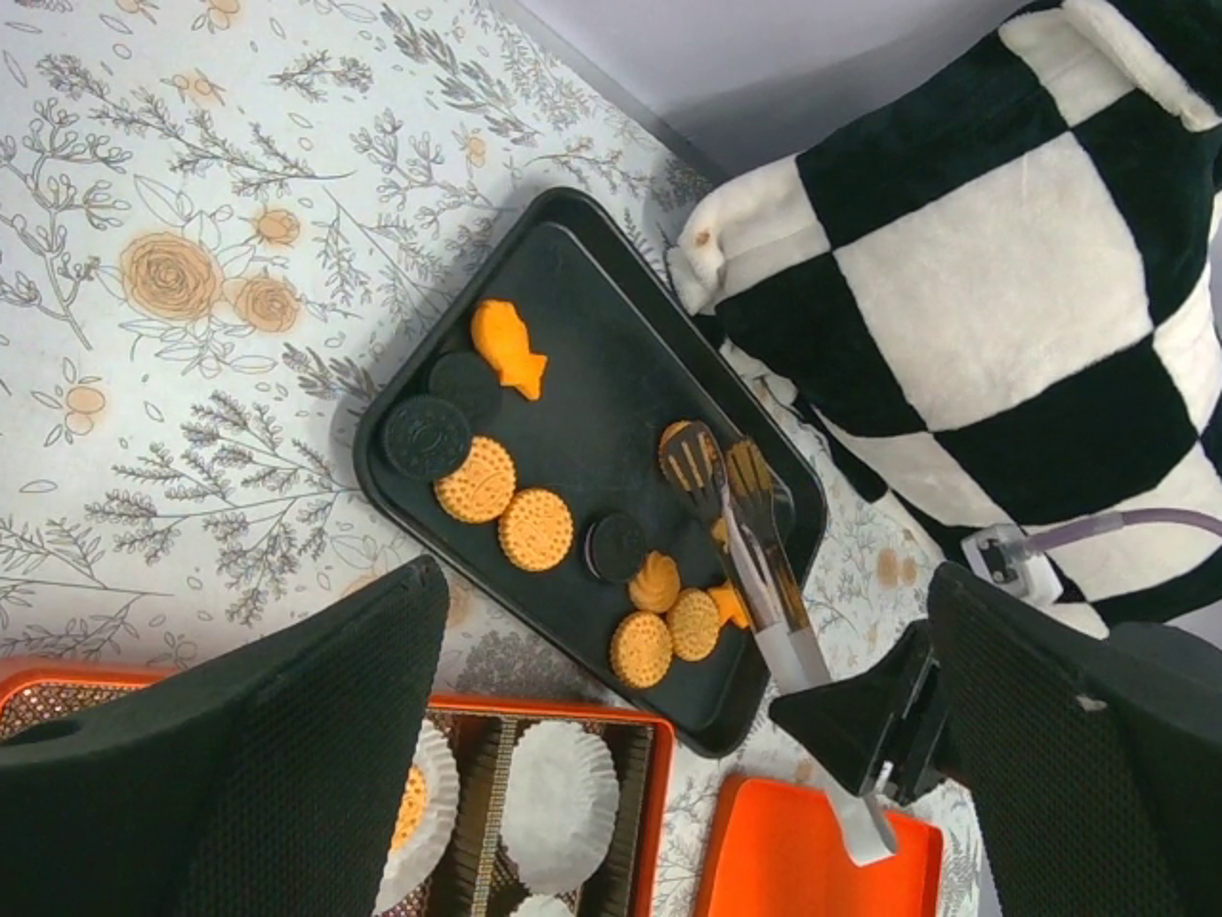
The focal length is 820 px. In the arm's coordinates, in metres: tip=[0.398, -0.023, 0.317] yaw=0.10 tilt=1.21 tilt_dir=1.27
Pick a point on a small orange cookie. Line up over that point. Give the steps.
Small orange cookie: pixel (537, 520)
Going straight down, the gripper lands at: (186, 586)
Gap right in the image ~ 0.175 m
Gap up in the image ~ 0.042 m
Image right, in the arm's axes = (cos(yaw), sin(yaw)) = (cos(0.10), sin(0.10)) = (0.995, 0.100)
Image up, in the arm's axes = (-sin(yaw), cos(yaw)) = (-0.100, 0.995)
Move = gap right * image right + gap up * image up = 0.175 * (0.995, 0.100) + 0.042 * (-0.100, 0.995) = (0.170, 0.059) m
Goal = tip + move = (0.398, -0.023) + (0.170, 0.059) = (0.568, 0.036) m
Distance to move = sqrt(0.170**2 + 0.059**2) = 0.180 m
Lined up to begin with (within 0.02 m)? 0.180 >= 0.02, so no
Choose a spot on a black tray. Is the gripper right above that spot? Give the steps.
Black tray: pixel (638, 377)
Going straight down, the gripper lands at: (186, 586)
Gap right in the image ~ 0.258 m
Gap up in the image ~ 0.147 m
Image right, in the arm's axes = (cos(yaw), sin(yaw)) = (cos(0.10), sin(0.10)) = (0.995, 0.100)
Image up, in the arm's axes = (-sin(yaw), cos(yaw)) = (-0.100, 0.995)
Move = gap right * image right + gap up * image up = 0.258 * (0.995, 0.100) + 0.147 * (-0.100, 0.995) = (0.242, 0.172) m
Goal = tip + move = (0.398, -0.023) + (0.242, 0.172) = (0.640, 0.149) m
Distance to move = sqrt(0.242**2 + 0.172**2) = 0.297 m
Lined up (within 0.02 m)? 0.297 >= 0.02, so no
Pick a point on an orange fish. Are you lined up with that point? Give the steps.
Orange fish: pixel (497, 325)
Going straight down, the gripper lands at: (186, 586)
Gap right in the image ~ 0.137 m
Gap up in the image ~ 0.149 m
Image right, in the arm's axes = (cos(yaw), sin(yaw)) = (cos(0.10), sin(0.10)) = (0.995, 0.100)
Image up, in the arm's axes = (-sin(yaw), cos(yaw)) = (-0.100, 0.995)
Move = gap right * image right + gap up * image up = 0.137 * (0.995, 0.100) + 0.149 * (-0.100, 0.995) = (0.121, 0.162) m
Goal = tip + move = (0.398, -0.023) + (0.121, 0.162) = (0.519, 0.139) m
Distance to move = sqrt(0.121**2 + 0.162**2) = 0.202 m
Lined up (within 0.02 m)? 0.202 >= 0.02, so no
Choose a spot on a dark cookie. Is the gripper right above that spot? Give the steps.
Dark cookie: pixel (424, 428)
Going straight down, the gripper lands at: (186, 586)
Gap right in the image ~ 0.097 m
Gap up in the image ~ 0.083 m
Image right, in the arm's axes = (cos(yaw), sin(yaw)) = (cos(0.10), sin(0.10)) = (0.995, 0.100)
Image up, in the arm's axes = (-sin(yaw), cos(yaw)) = (-0.100, 0.995)
Move = gap right * image right + gap up * image up = 0.097 * (0.995, 0.100) + 0.083 * (-0.100, 0.995) = (0.088, 0.092) m
Goal = tip + move = (0.398, -0.023) + (0.088, 0.092) = (0.486, 0.069) m
Distance to move = sqrt(0.088**2 + 0.092**2) = 0.127 m
Lined up (within 0.02 m)? 0.127 >= 0.02, so no
